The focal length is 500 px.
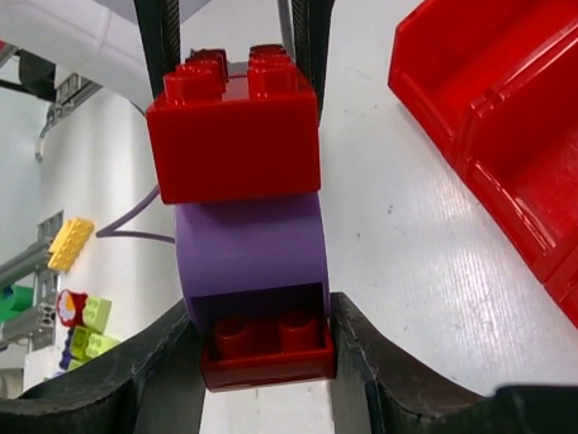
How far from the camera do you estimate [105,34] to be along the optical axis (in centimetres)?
42.0

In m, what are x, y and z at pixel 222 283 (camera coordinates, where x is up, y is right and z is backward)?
(-0.014, -0.014, -0.106)

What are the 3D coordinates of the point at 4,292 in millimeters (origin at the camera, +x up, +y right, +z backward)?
(-141, -533, -919)

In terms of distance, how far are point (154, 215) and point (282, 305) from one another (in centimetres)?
63.0

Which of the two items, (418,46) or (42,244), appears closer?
(418,46)

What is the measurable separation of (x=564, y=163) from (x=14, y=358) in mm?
1010

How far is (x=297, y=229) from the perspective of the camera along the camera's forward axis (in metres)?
0.108

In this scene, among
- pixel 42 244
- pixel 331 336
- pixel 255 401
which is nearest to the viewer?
pixel 331 336

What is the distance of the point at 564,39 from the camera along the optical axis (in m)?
0.339

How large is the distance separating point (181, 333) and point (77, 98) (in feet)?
3.218

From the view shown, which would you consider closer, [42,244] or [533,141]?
[533,141]

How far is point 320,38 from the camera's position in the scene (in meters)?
0.119

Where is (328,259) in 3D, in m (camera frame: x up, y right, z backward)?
(-0.043, 0.040, -0.506)

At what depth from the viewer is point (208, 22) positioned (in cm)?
75.8

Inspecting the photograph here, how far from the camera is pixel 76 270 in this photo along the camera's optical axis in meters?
0.807

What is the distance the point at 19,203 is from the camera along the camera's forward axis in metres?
2.311

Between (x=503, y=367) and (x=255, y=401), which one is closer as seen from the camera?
(x=503, y=367)

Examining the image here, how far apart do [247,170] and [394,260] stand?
0.381 metres

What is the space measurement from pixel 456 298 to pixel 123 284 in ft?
1.605

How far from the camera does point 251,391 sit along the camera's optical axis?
1.696ft

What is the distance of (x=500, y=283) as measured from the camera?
0.396 m

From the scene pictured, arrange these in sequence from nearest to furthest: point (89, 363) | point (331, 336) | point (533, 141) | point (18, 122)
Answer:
point (89, 363) < point (331, 336) < point (533, 141) < point (18, 122)

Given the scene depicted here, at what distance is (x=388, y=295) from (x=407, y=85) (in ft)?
0.623
